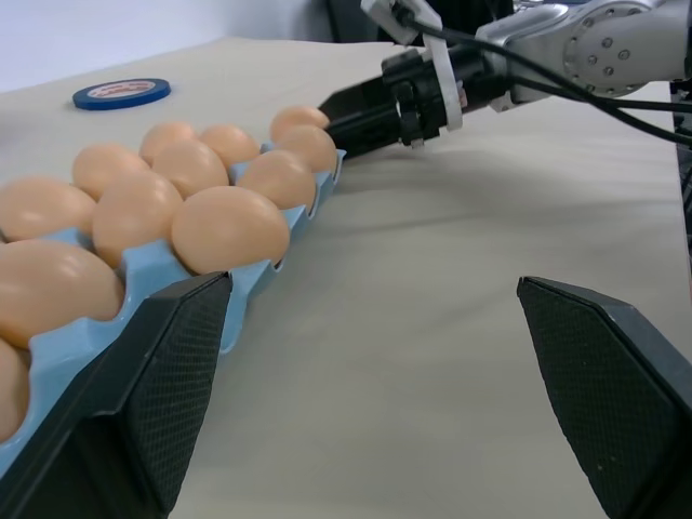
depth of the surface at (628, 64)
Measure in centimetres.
Roughly 25.8 cm.
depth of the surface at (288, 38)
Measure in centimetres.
Roughly 105.6 cm.
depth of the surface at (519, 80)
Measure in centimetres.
Roughly 28.4 cm.
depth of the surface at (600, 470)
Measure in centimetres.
Roughly 7.1 cm.
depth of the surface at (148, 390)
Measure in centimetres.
Roughly 6.2 cm.
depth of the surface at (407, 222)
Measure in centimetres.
Roughly 26.5 cm.
